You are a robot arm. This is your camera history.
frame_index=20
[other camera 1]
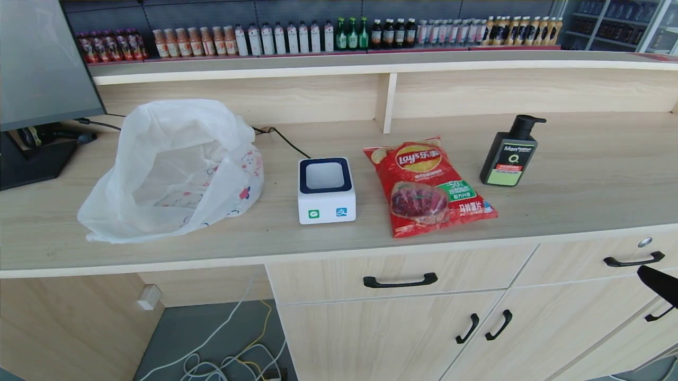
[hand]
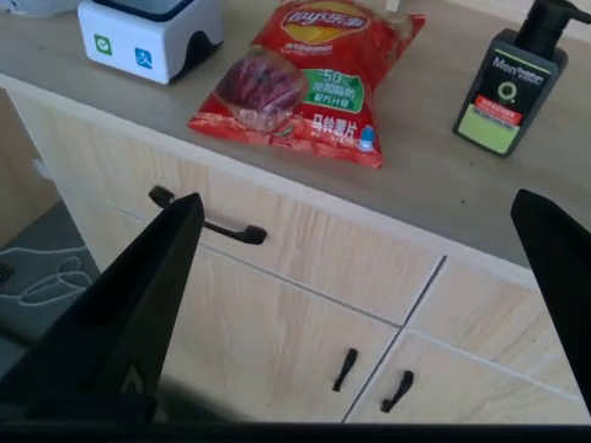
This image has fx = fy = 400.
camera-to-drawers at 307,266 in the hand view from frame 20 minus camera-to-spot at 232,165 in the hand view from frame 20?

60 millimetres

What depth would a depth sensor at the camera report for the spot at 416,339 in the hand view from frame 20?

433 millimetres

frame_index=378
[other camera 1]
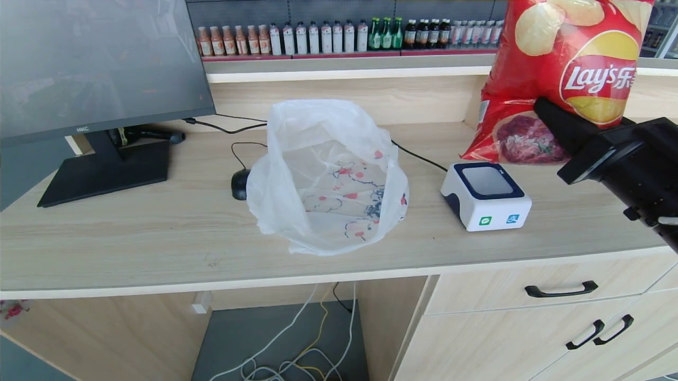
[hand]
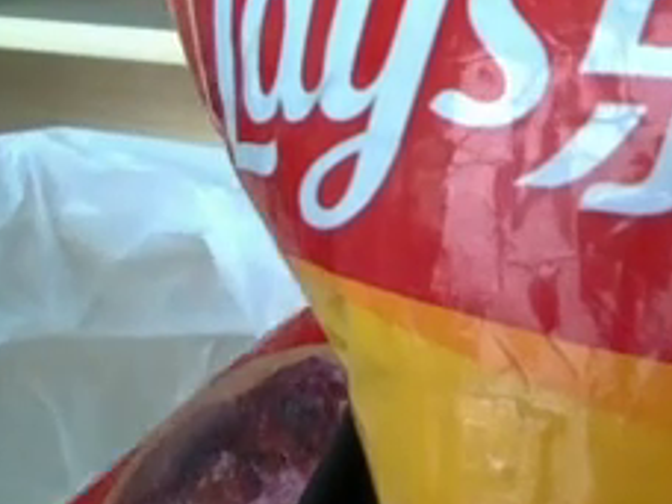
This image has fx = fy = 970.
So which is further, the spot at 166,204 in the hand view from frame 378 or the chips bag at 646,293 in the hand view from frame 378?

the spot at 166,204 in the hand view from frame 378

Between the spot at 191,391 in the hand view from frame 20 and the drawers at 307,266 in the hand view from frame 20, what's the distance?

855 millimetres

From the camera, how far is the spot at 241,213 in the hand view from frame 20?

404 millimetres

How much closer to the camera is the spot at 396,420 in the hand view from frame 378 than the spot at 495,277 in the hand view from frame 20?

251 millimetres

